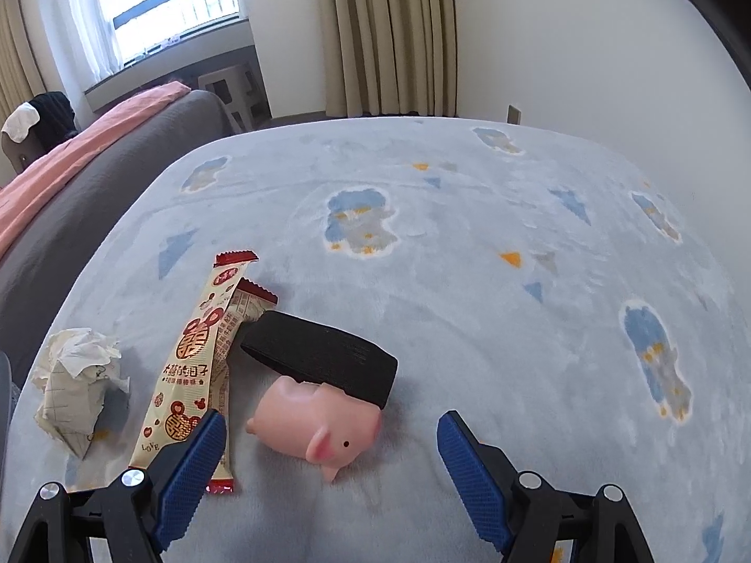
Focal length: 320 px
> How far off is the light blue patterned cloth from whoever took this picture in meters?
0.160
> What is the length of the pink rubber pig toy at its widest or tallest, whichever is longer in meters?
0.042
